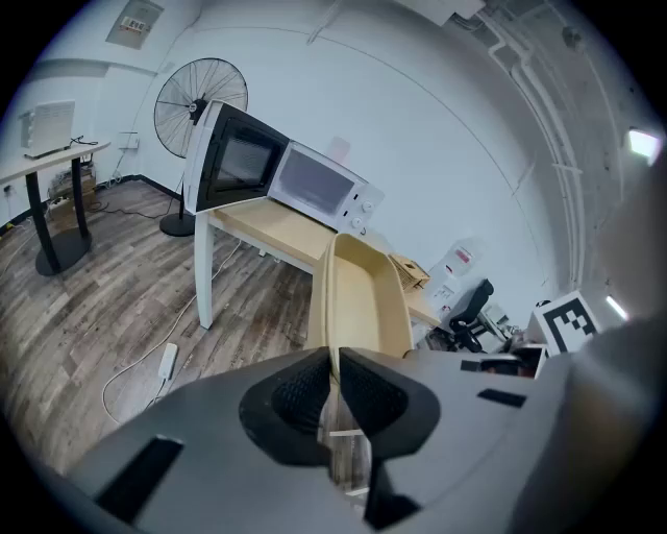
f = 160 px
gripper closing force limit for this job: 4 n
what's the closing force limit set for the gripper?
the closing force limit is 4 n.
In the actual world, the microwave at (313, 186) is how far from the container at (365, 297)?
23.0 in
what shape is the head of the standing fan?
round
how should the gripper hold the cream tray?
grip its rim and keep it level
Please tell me whether pixel (465, 259) or the container at (365, 297) is farther from the camera.
pixel (465, 259)
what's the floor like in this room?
greyish brown wood planks
